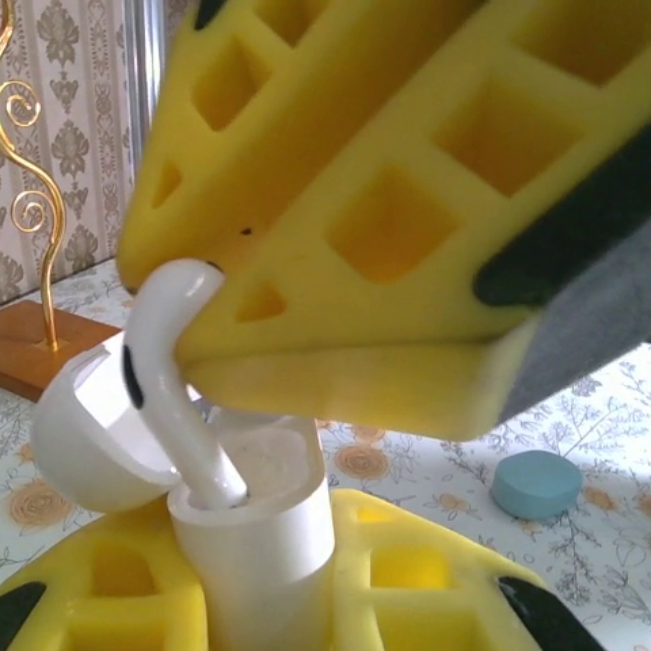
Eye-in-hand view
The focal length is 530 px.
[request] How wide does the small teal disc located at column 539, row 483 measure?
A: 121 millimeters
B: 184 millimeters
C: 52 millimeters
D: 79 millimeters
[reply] C
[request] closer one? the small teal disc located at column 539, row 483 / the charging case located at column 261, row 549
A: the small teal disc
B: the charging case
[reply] B
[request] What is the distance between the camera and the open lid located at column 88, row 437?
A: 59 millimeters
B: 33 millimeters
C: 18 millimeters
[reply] A
